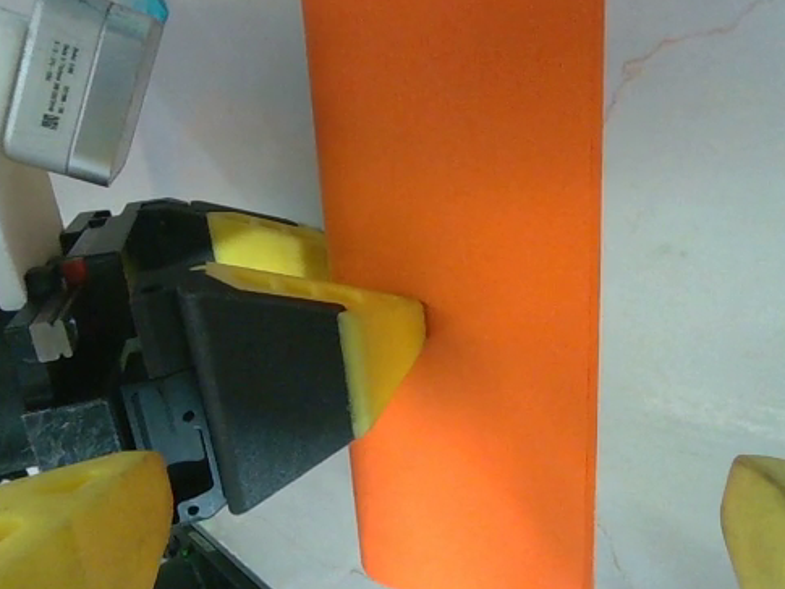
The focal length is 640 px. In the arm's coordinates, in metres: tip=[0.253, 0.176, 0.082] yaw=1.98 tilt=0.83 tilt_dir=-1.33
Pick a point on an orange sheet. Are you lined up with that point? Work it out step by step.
Orange sheet: at (458, 88)
Going straight down, the gripper lands at: (686, 337)
Gap right in the image ≈ -0.071 m
Gap up in the image ≈ 0.048 m
Image right, in the arm's axes = (cos(yaw), sin(yaw)) = (cos(1.98), sin(1.98)) = (-0.398, 0.917)
Image up, in the arm's axes = (-sin(yaw), cos(yaw)) = (-0.917, -0.398)
Move = gap right × image right + gap up × image up = -0.071 × (-0.398, 0.917) + 0.048 × (-0.917, -0.398) = (-0.016, -0.084) m
New position = tip + move = (0.253, 0.176) + (-0.016, -0.084) = (0.237, 0.092) m
Length of the move = √((-0.016)² + (-0.084)²) = 0.086 m
Lined up (within 0.02 m)? 0.086 ≥ 0.02, so no
